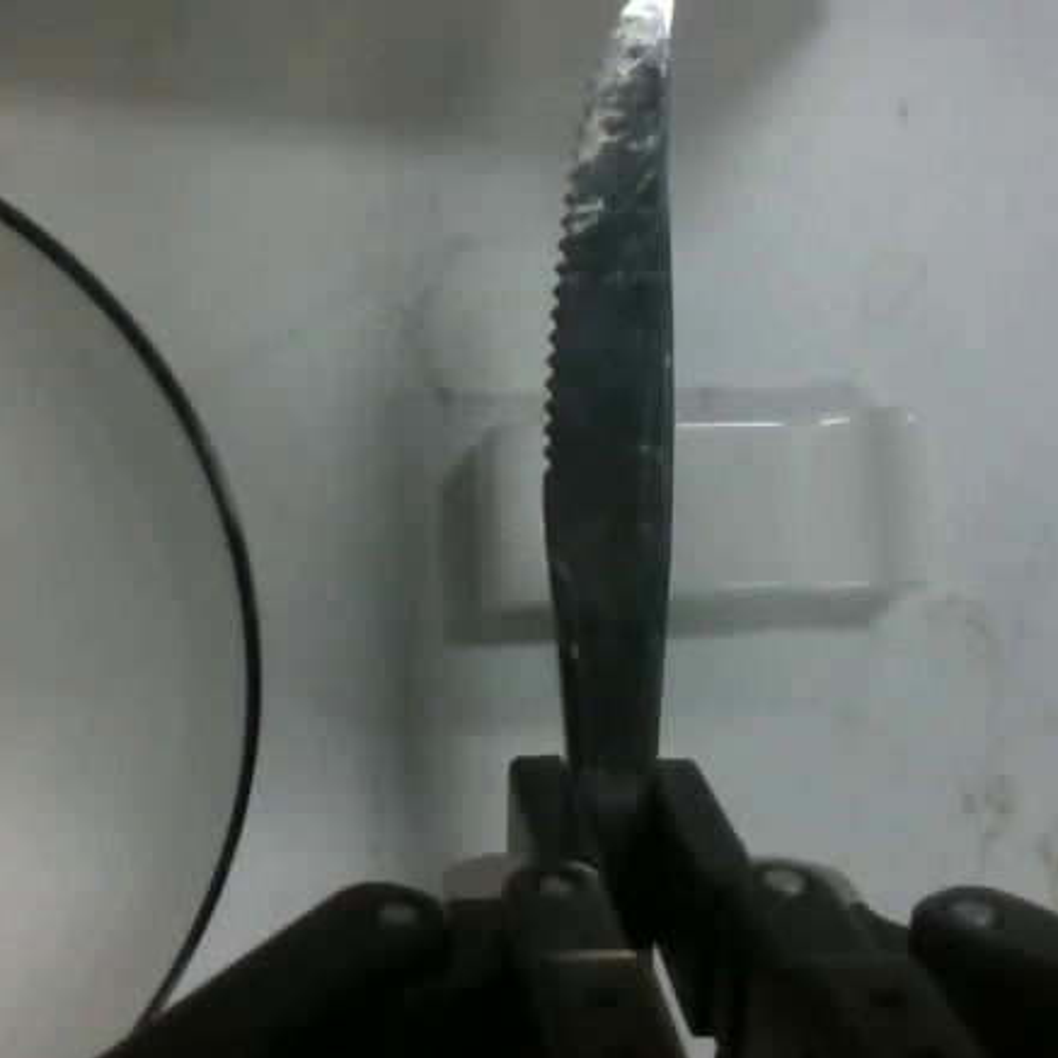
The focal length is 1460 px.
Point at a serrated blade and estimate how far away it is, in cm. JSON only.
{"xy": [611, 364], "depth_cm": 16.9}
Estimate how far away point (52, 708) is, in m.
0.240
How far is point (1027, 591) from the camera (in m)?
0.248
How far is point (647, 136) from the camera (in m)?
0.166
